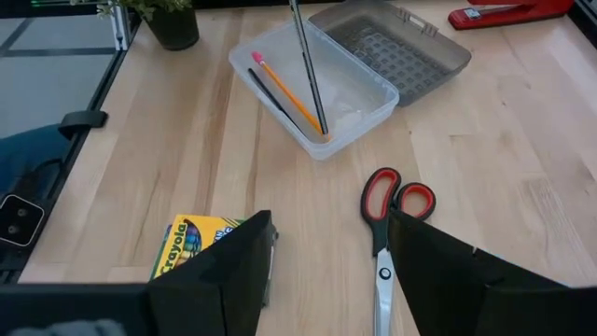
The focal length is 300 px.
Q: Which way should you move, and how far in each direction, so you point directly at the dark pencil seen at (252,73) in m?
A: Left: 0.080 m and up: 0.033 m.
Q: Along the tool's pointing axis, how far past the tip is the orange pencil seen at (256,54) in m?
A: Approximately 0.374 m.
Q: How far in the gripper's pointing direction does the red-handled scissors seen at (396,194) lie beyond the fingertips in m?
A: Approximately 0.201 m.
Q: sideways and vertical correction to aim the gripper at the orange pencil seen at (256,54) in m?
A: Left: 0.075 m and up: 0.059 m.
Q: Does the red-handled scissors seen at (396,194) appear on the left or right relative to the tool tip?
A: Right.
